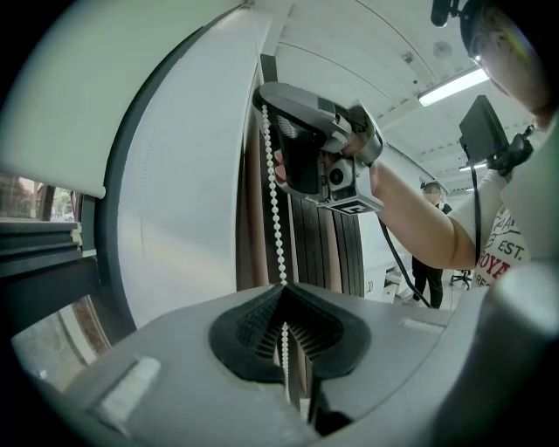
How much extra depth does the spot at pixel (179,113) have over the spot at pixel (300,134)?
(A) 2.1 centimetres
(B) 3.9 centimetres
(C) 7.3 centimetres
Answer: (C) 7.3 centimetres
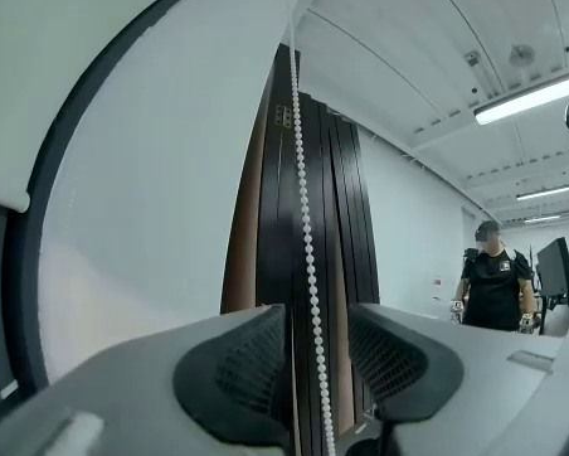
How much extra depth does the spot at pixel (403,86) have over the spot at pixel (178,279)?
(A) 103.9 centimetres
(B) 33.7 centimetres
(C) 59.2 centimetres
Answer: (A) 103.9 centimetres
